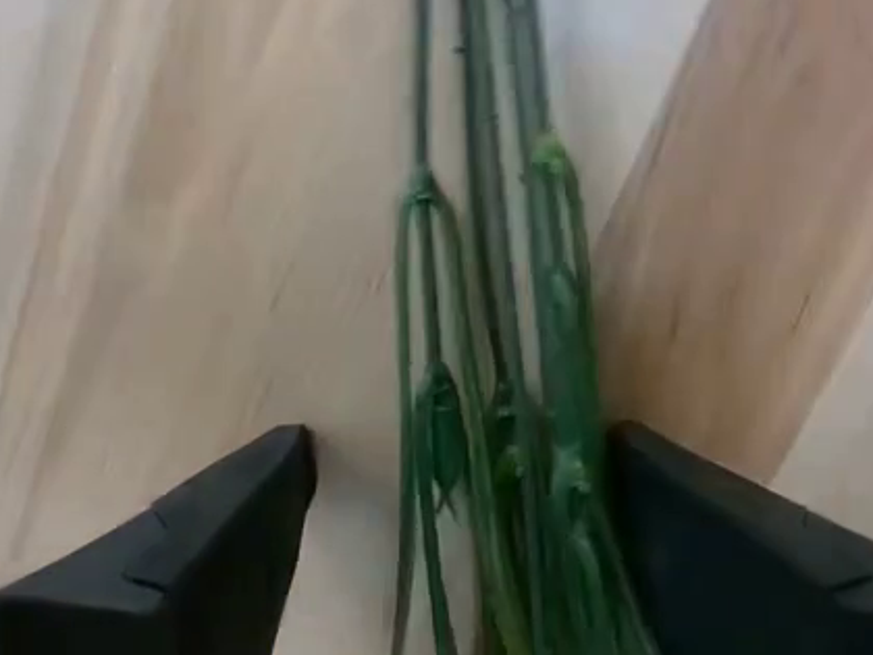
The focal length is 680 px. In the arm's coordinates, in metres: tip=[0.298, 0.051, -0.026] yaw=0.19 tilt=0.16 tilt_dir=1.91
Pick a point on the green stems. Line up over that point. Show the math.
Green stems: pixel (493, 441)
Where the gripper would land: (465, 460)
Gap right in the picture ≈ 0.002 m
Gap up in the picture ≈ 0.007 m
Picture right, in the arm's axes = (cos(yaw), sin(yaw)) = (cos(0.19), sin(0.19)) = (0.982, 0.189)
Picture up, in the arm's axes = (-sin(yaw), cos(yaw)) = (-0.189, 0.982)
Move = gap right · picture right + gap up · picture up = 0.002 · (0.982, 0.189) + 0.007 · (-0.189, 0.982) = (0.001, 0.007) m
Target = tip + move = (0.298, 0.051) + (0.001, 0.007) = (0.299, 0.058) m
Distance to move = √(0.001² + 0.007²) = 0.007 m
Lined up before the move (within 0.02 m)? 0.007 < 0.02, so yes
